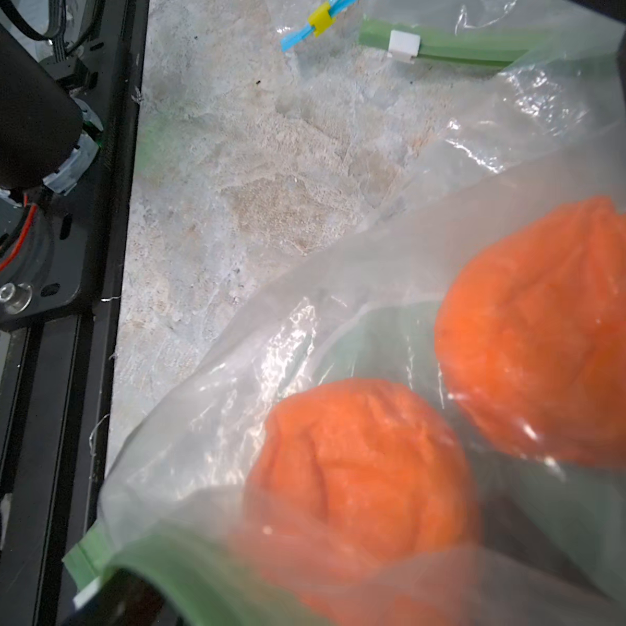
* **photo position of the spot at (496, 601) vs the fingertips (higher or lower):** lower
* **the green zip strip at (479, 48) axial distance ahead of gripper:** 6 inches
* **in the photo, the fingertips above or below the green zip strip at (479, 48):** below
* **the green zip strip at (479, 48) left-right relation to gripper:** right
